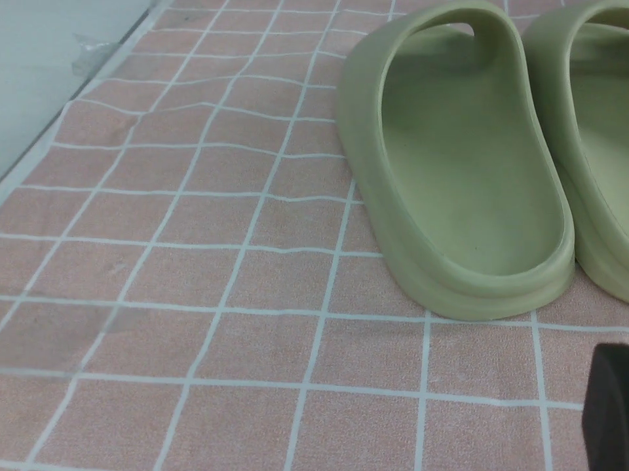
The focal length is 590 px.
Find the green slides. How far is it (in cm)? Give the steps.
Pixel: (477, 164)
Edges: (360, 192), (544, 140)
Apparent span = √((544 - 360)² + (192 - 140)²) = 191 px
Physical span ≈ 9.7 cm
Distance = focal length × physical span / apparent span = 590 × 9.7 / 191 = 30.0 cm
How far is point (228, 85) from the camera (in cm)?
41.3
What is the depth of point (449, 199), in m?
0.304
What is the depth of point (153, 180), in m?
0.344
